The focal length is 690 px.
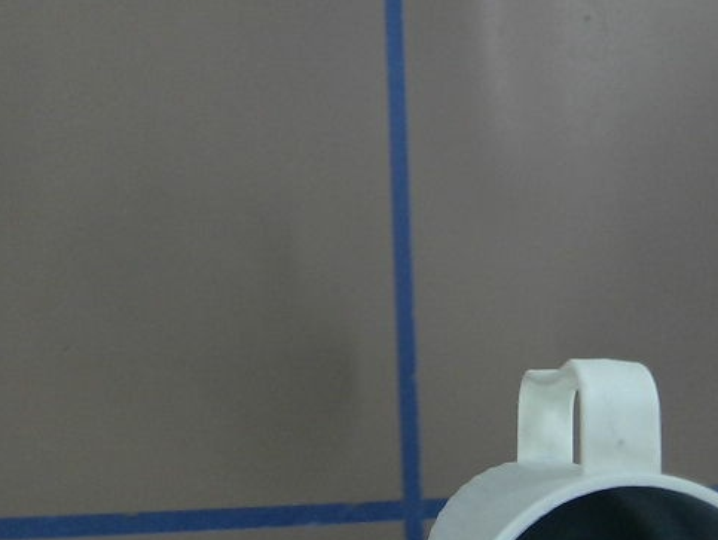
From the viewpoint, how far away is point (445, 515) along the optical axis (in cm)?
19.7

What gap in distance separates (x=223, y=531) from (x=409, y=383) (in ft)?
0.360

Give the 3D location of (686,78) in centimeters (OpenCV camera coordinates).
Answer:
(18.6, -10.9, 38.6)

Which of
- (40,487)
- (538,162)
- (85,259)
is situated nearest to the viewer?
(40,487)

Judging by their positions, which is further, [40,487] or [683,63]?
[683,63]

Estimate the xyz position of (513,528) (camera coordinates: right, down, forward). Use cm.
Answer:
(3.6, 6.0, 15.6)

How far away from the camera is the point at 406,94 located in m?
0.367

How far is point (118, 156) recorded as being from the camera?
345 mm

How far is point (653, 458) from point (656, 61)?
0.291 metres

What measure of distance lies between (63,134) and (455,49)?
0.671 ft

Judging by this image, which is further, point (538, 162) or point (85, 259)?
point (538, 162)

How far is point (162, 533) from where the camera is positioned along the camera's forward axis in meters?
0.314

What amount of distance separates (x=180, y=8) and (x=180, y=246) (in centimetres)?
12.5

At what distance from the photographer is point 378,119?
363 mm

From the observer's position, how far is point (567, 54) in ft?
1.251

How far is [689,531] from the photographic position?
0.609 feet

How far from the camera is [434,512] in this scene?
1.074ft

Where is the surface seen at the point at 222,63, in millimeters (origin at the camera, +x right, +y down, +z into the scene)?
(-69, -105, 360)

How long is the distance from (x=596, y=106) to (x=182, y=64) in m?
0.221

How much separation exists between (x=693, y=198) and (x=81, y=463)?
13.33 inches

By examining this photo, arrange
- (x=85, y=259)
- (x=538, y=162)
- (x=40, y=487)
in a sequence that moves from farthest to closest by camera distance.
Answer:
1. (x=538, y=162)
2. (x=85, y=259)
3. (x=40, y=487)

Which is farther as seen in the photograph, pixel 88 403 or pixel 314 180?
pixel 314 180

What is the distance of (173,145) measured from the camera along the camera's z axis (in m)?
0.349
